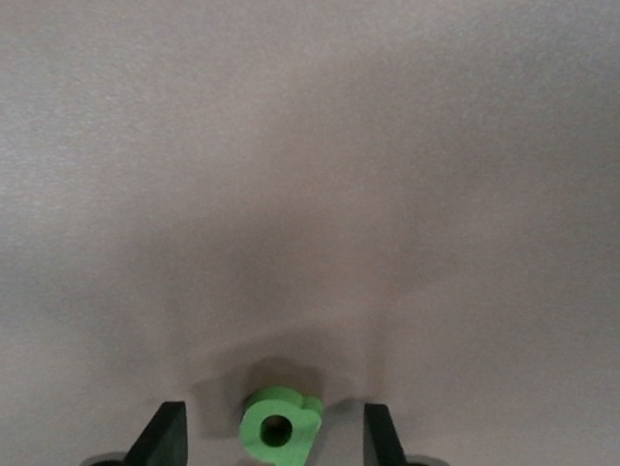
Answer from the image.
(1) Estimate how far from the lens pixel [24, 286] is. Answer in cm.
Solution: 15.1
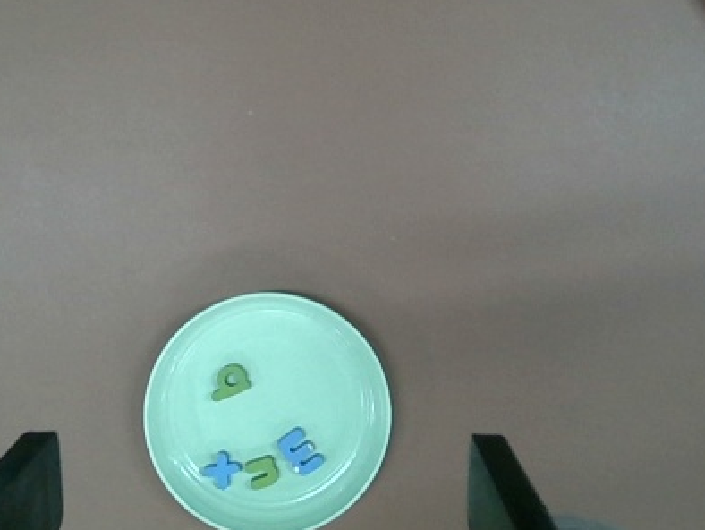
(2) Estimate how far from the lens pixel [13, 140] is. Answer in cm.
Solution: 56.1
